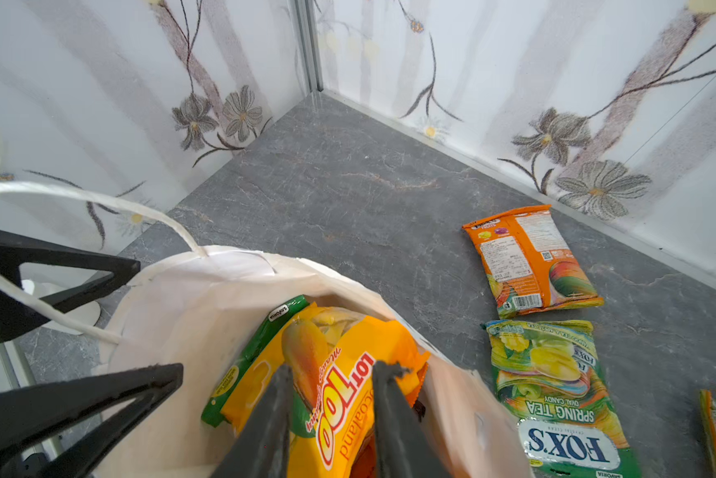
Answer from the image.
Looking at this photo's reflection in a mirror, which side of the picture is the orange snack packet seen at (538, 278) on, left or right?
left

If the image were rotated 180 degrees in its own plane, which side of the green packet seen at (293, 306) would the orange snack packet seen at (538, 278) be on, right or left?
left

Towing the yellow packet seen at (332, 342) and the orange snack packet seen at (538, 278) away from the lens together, is the yellow packet seen at (332, 342) the trailing one?
yes

